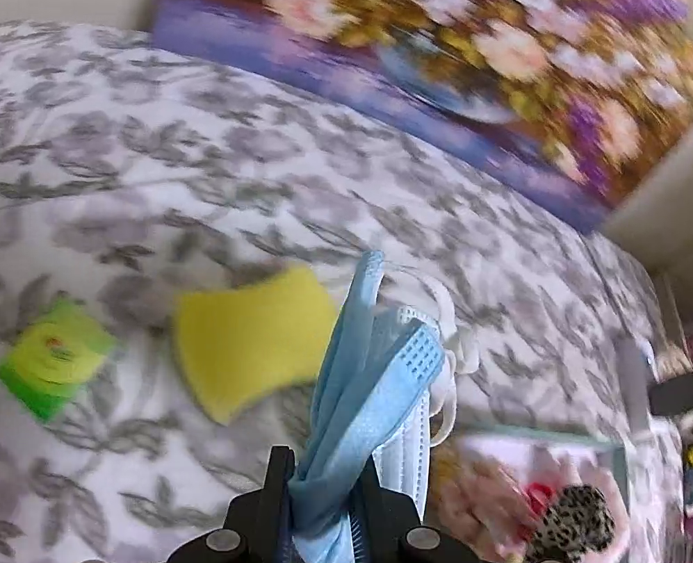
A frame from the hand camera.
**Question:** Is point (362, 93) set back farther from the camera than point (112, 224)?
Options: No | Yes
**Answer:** Yes

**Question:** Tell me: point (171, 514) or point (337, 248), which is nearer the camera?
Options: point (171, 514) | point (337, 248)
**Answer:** point (171, 514)

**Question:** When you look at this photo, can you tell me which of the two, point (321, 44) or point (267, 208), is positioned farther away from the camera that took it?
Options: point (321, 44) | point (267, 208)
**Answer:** point (321, 44)

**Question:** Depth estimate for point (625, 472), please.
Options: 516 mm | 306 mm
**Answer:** 306 mm

